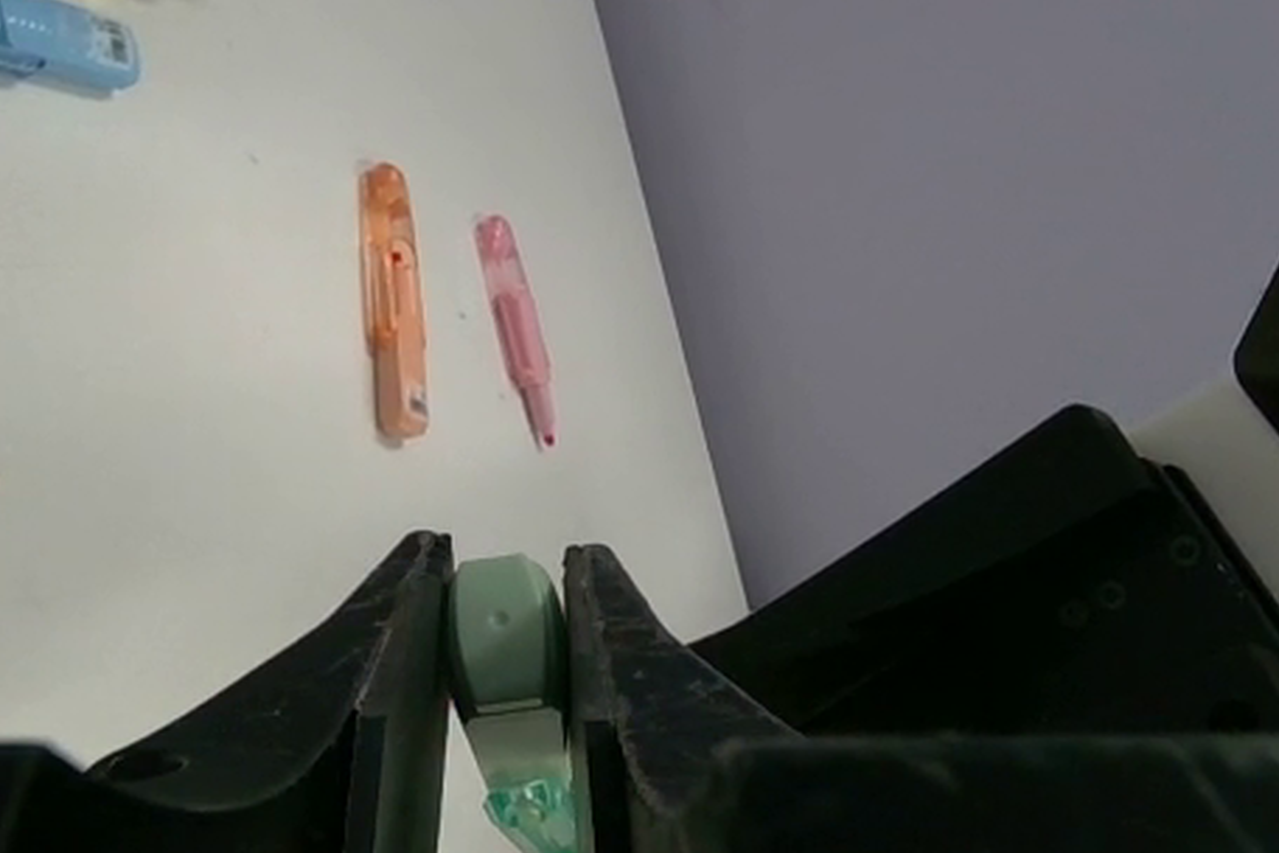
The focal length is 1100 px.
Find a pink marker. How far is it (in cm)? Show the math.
Position in the image: (509, 296)
Opposite edges: (490, 217), (548, 448)
Apparent size = √((548 - 490)² + (448 - 217)²) = 238 px
True size ≈ 11.9 cm
Distance from the camera = focal length × true size / apparent size = 1100 × 11.9 / 238 = 55.0 cm
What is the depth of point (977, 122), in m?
0.746
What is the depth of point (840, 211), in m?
0.793
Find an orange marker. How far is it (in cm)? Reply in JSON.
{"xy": [391, 253], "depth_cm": 45.0}
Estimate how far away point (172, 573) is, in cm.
32.3
